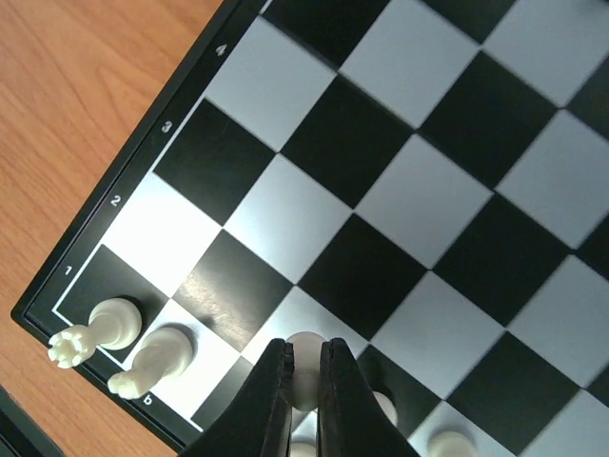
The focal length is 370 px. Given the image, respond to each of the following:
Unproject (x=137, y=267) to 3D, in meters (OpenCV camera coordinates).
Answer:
(-0.058, 0.014, 0.130)

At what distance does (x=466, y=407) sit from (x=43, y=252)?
0.558 ft

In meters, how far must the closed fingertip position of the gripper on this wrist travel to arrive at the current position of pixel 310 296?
0.031

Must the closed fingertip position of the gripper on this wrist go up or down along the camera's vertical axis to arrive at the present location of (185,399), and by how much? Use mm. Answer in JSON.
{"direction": "down", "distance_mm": 29}

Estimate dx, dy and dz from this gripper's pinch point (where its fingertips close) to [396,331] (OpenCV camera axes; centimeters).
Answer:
(2.9, 0.2, 2.8)

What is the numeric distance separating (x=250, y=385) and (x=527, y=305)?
9.7 centimetres

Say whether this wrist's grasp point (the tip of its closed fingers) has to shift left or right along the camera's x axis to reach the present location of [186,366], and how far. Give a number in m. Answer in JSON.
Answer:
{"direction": "left", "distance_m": 0.042}

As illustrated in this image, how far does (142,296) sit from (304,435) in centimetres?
7.4

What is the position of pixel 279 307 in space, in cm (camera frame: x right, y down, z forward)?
(-0.8, 2.7, 12.6)

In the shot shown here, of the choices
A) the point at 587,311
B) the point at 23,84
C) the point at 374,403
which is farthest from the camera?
the point at 23,84

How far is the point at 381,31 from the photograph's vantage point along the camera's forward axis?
0.117 metres

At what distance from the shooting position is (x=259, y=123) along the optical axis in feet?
0.402

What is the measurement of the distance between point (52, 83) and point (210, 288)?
104 mm

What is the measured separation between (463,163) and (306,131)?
51 mm

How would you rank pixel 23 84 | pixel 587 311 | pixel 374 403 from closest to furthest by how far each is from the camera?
pixel 374 403
pixel 587 311
pixel 23 84

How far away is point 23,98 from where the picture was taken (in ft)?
0.480

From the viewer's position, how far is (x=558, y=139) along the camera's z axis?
0.115m

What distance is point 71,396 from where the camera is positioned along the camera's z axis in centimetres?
15.4

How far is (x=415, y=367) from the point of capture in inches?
4.86

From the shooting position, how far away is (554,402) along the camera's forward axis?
12.0 cm

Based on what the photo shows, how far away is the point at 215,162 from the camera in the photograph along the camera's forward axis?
4.91 inches

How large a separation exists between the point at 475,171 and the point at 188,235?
96 mm

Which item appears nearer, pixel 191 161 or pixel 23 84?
pixel 191 161

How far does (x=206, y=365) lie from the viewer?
0.130m

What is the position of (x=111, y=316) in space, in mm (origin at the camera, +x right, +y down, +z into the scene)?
(-64, 30, 123)

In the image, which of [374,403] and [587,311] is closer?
[374,403]

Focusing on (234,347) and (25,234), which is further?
(25,234)
